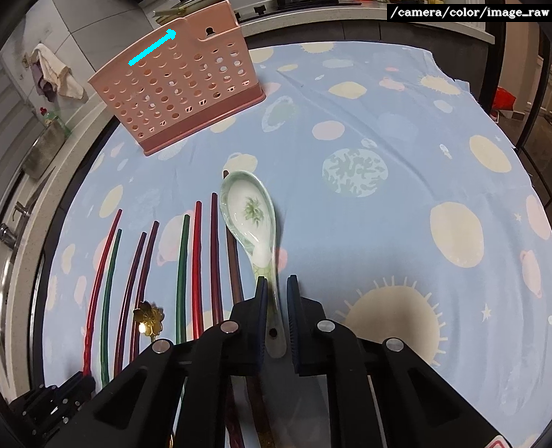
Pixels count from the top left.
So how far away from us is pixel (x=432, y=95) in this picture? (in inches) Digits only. 7.4
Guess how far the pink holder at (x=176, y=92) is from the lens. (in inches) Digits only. 8.2
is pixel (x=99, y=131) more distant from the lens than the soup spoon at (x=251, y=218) yes
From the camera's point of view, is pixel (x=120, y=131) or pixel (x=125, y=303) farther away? pixel (x=120, y=131)
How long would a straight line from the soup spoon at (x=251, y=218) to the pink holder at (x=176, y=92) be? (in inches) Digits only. 7.4
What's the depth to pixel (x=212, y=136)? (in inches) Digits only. 9.2
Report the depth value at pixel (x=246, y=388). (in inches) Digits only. 4.1
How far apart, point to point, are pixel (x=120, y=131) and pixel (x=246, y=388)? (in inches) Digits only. 20.1
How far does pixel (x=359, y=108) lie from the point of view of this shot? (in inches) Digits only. 7.8
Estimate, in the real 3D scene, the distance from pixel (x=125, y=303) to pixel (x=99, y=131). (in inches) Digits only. 20.2
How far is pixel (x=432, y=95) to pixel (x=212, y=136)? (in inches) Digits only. 10.8
